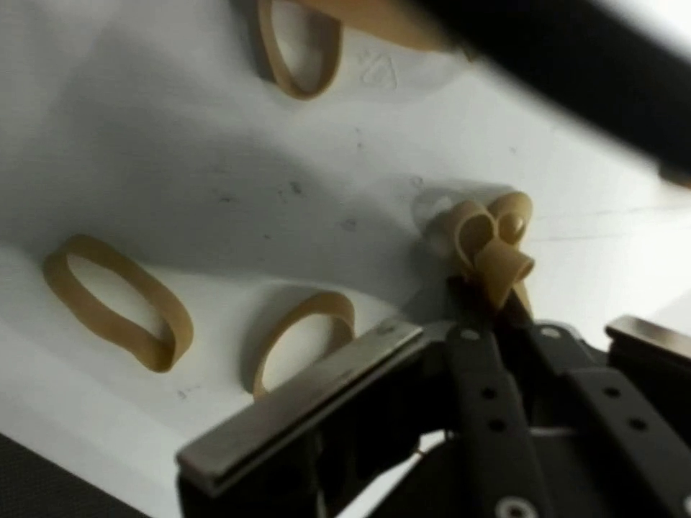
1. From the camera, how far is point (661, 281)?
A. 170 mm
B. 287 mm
A. 170 mm
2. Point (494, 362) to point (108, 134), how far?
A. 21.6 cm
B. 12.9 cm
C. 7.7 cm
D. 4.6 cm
B. 12.9 cm
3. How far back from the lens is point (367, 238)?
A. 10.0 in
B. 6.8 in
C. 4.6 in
B. 6.8 in
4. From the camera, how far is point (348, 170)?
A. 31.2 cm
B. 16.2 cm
B. 16.2 cm
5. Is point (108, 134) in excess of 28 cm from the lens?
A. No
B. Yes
A. No
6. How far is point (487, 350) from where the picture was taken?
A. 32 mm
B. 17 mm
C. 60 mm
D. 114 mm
D. 114 mm
